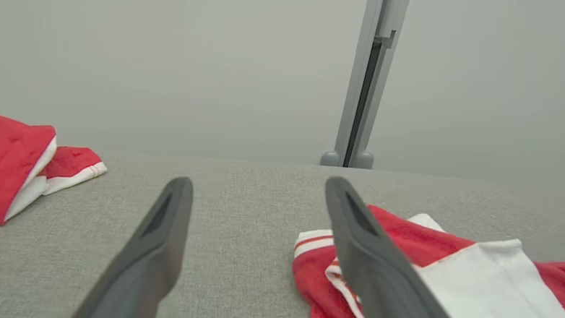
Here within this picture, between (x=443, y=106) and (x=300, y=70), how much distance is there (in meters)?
0.326

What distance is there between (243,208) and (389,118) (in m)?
0.535

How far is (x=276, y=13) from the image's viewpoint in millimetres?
657

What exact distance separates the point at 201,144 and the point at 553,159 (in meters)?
0.834

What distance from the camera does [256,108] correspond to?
723mm

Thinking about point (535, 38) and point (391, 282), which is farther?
point (535, 38)

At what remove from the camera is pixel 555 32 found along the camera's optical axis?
0.728 metres

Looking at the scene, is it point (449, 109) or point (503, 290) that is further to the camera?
point (449, 109)

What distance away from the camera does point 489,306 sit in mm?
200

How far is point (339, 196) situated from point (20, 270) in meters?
0.251

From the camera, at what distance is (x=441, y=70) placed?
74.2 centimetres

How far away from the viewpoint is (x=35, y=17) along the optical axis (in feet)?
2.002

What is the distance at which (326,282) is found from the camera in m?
0.223

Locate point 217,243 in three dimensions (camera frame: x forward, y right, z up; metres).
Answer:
(0.280, -0.052, -0.069)

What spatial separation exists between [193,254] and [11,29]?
0.618 m

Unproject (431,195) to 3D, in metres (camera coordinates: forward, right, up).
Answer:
(0.408, 0.173, -0.043)

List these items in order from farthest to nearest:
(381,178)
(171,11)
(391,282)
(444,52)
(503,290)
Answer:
(444,52), (171,11), (381,178), (503,290), (391,282)

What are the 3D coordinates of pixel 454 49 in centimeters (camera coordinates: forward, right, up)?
(72.7, 34.6, 21.8)

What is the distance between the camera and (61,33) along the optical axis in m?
0.626

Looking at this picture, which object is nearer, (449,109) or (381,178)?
(381,178)

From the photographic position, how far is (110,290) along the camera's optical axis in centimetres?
6.5

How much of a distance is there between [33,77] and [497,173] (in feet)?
3.375

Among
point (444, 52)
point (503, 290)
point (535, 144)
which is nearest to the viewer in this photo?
point (503, 290)
